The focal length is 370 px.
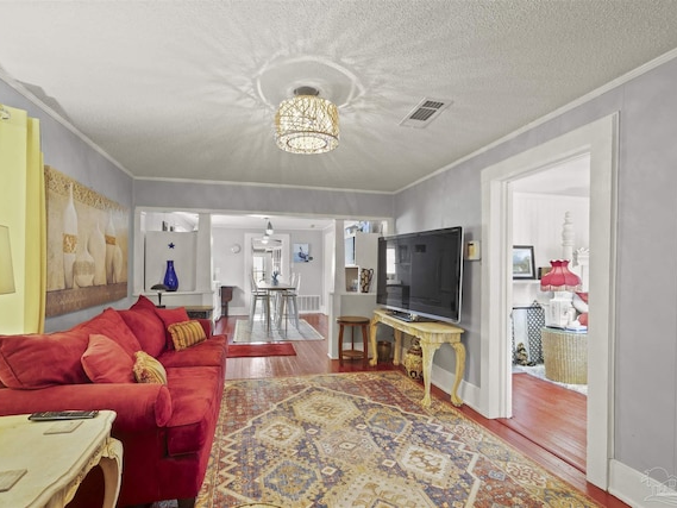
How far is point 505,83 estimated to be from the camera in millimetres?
2181

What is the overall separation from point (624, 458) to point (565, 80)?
2.16 meters

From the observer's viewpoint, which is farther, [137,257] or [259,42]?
[137,257]

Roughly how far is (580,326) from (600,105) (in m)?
2.89

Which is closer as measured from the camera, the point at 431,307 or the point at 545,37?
the point at 545,37

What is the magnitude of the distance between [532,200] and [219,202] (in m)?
4.24

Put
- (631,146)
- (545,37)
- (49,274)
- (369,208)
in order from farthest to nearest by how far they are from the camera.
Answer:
(369,208) → (49,274) → (631,146) → (545,37)

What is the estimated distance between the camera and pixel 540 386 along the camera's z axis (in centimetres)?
409

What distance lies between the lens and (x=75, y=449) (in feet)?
3.93

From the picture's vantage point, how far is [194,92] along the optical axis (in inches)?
88.4

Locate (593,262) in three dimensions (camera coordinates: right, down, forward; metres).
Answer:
(1.55, 0.05, 2.30)

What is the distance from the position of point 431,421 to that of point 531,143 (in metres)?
2.34

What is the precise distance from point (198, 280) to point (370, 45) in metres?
3.92

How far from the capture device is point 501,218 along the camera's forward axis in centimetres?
326

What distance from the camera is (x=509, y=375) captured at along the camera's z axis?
331 centimetres

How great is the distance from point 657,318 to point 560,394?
2262mm

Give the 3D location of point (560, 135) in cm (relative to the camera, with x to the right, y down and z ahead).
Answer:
(151, -81, 255)

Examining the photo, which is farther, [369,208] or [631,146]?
[369,208]

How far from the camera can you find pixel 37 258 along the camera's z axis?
2109mm

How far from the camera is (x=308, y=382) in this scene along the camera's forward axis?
13.1ft

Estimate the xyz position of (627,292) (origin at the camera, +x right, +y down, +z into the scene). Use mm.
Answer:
(1611, 212, 2104)

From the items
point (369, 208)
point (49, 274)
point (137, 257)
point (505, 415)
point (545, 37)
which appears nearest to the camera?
point (545, 37)

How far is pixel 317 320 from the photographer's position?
8519 millimetres
